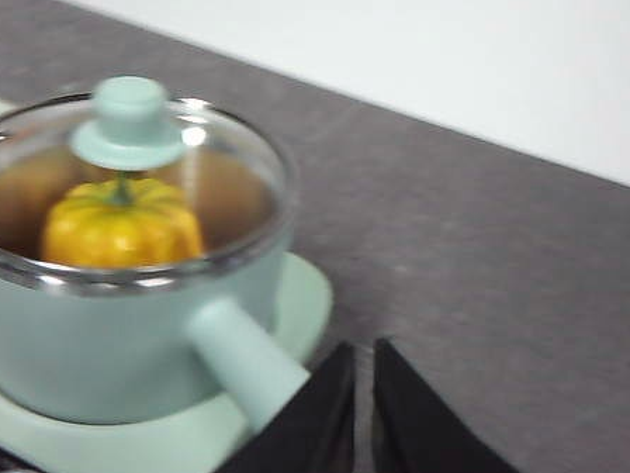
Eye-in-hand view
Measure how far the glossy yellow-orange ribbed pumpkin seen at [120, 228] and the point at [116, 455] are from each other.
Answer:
Somewhere around 11.0 centimeters.
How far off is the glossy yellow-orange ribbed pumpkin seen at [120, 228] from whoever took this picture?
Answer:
Roughly 33.5 centimeters.
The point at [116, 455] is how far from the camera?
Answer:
I'd estimate 29.1 centimeters.
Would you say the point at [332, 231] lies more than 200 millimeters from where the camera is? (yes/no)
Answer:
yes
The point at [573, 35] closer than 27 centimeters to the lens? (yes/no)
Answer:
no
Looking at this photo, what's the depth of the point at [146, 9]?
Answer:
84.9 centimeters or so.
